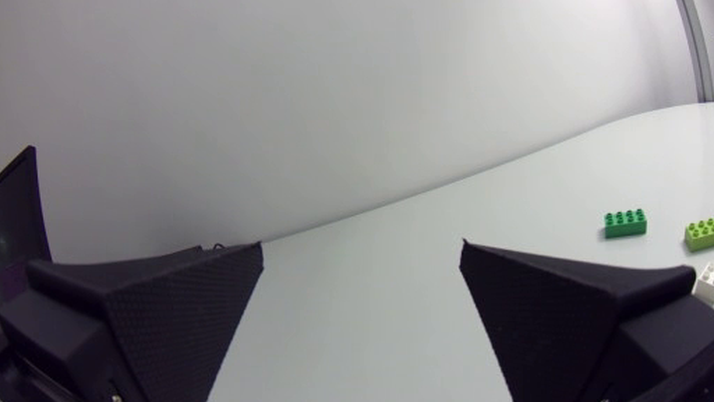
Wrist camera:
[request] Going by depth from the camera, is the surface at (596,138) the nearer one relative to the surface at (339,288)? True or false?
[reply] false
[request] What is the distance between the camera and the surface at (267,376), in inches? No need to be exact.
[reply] 13 inches
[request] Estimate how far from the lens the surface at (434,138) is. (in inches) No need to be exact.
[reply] 30 inches
